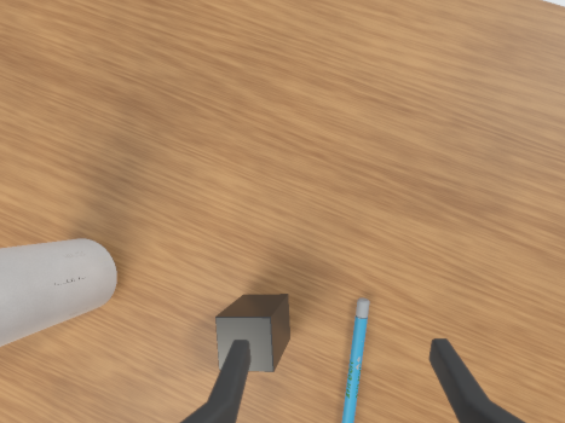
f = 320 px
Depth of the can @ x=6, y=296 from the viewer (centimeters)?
approximately 16.8 centimetres

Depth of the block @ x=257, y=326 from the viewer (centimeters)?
approximately 17.2 centimetres

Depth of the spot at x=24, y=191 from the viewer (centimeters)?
approximately 26.2 centimetres

